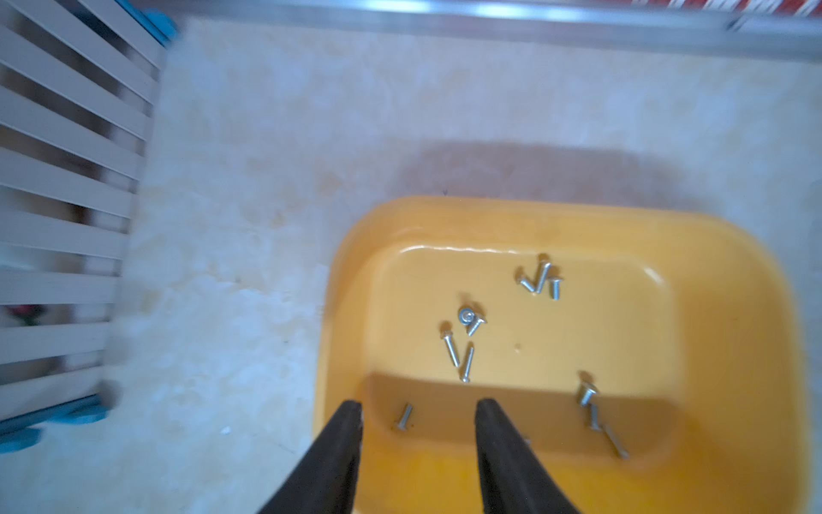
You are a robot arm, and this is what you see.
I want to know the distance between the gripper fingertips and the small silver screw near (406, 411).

5 inches.

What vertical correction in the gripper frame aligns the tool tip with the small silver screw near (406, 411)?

Down: 4 inches.

